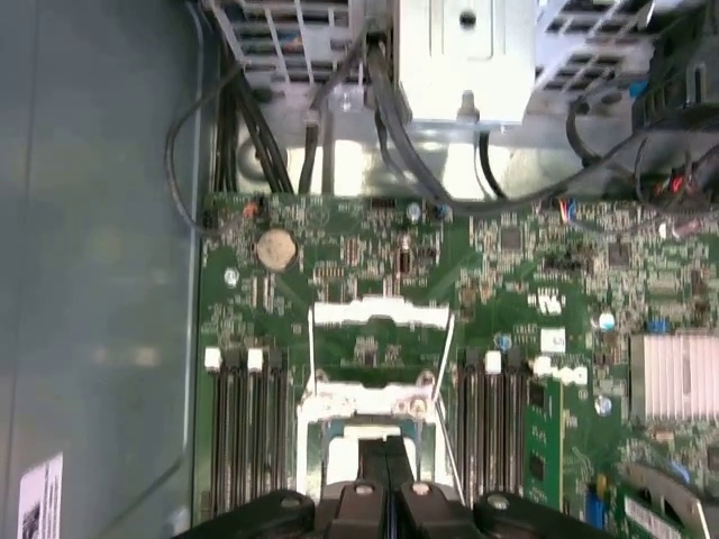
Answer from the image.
Prompt: What depth does the camera see point 146,230 at?
Response: roughly 178 mm

Prompt: Depth estimate for point 667,201, please.
Response: roughly 231 mm

Prompt: Can you tell how much farther the camera is from point 552,85 than from point 151,320?
Response: roughly 58 mm

Prompt: Does the cpu cover located at 382,312 sit beyond the 300 mm mark from the camera? (yes/no)
Response: no

Prompt: How far is point 552,85 away from point 667,201?
Response: roughly 86 mm

Prompt: How much farther off is point 288,392 than point 123,25?
Response: roughly 73 mm

Prompt: How far are the cpu cover located at 382,312 and point 288,392 from each other?
Response: roughly 63 mm

Prompt: Work out how far point 570,291 is from the camera's viewpoint.
Response: roughly 234 mm

